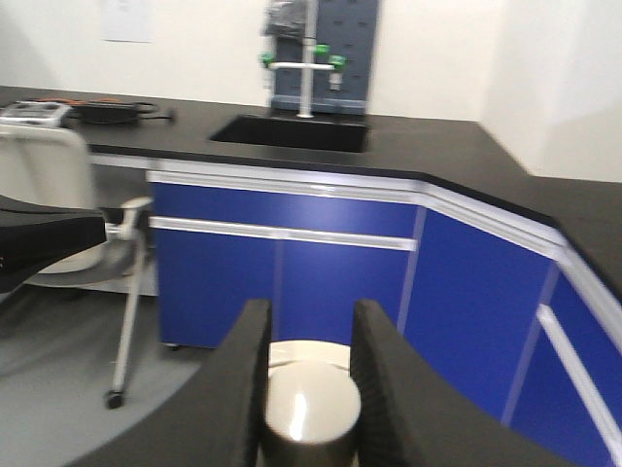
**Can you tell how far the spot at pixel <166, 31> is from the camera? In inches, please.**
75.1 in

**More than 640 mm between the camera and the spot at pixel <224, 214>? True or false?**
True

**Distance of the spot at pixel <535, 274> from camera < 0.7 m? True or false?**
False

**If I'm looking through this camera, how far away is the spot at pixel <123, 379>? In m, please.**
1.464 m

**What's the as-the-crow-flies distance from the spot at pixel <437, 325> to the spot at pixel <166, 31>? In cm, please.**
147.1 cm

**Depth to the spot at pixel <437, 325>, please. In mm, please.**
1359 mm

